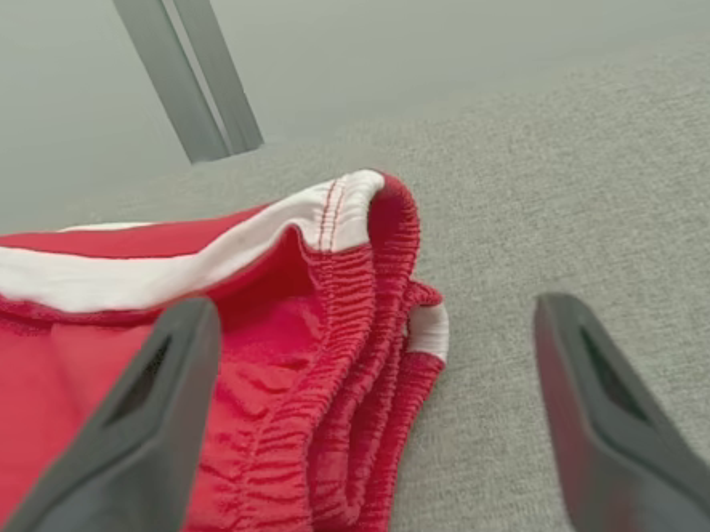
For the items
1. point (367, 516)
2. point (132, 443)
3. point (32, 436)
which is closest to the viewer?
point (132, 443)

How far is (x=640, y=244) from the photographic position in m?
0.26

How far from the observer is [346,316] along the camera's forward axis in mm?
201

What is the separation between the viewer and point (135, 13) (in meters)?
0.68

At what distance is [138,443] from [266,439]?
98mm

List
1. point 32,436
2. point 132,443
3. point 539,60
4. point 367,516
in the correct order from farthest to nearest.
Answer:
point 539,60 > point 32,436 > point 367,516 > point 132,443

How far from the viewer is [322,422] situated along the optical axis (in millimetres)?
185

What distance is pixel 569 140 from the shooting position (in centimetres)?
33.4

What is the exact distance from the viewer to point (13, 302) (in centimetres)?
28.4

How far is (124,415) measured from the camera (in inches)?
3.45

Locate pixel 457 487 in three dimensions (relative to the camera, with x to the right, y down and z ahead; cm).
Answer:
(2.6, 5.7, 20.5)

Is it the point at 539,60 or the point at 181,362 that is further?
the point at 539,60

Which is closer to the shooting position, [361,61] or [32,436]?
[32,436]

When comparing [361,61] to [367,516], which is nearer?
[367,516]

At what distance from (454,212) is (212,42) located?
458 mm

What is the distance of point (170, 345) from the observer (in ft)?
0.32

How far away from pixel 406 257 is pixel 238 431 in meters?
0.06

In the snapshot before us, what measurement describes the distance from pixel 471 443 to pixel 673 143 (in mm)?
163

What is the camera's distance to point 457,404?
0.23m

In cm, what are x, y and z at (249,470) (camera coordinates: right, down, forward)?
(-2.3, 4.5, 17.4)

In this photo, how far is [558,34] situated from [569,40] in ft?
0.04

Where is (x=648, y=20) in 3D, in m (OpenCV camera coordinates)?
(0.254, -0.213, 0.684)

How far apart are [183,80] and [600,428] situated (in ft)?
2.24
